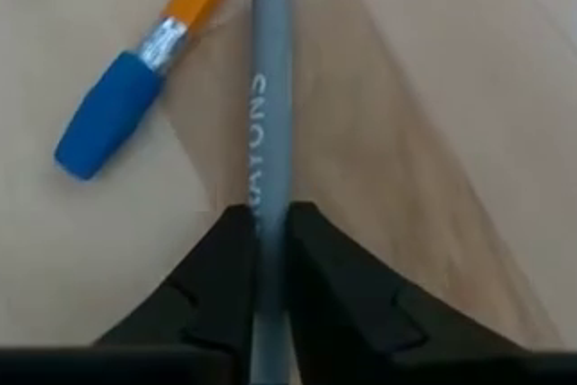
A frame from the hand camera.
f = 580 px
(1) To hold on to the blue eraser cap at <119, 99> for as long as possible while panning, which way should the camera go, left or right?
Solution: left
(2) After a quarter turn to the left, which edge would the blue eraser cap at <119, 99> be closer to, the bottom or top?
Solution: bottom
